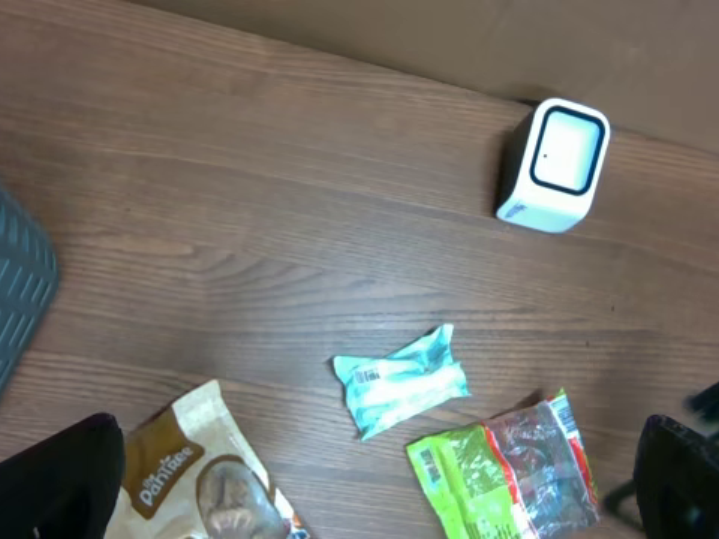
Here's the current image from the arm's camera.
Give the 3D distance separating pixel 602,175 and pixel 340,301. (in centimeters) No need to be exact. Around 37 cm
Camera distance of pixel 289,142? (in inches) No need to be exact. Around 21 in
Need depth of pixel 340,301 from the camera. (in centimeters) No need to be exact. Around 51 cm
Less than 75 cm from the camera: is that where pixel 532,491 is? Yes
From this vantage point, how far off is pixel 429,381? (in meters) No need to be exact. Around 0.50 m
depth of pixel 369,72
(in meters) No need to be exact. Around 0.57 m
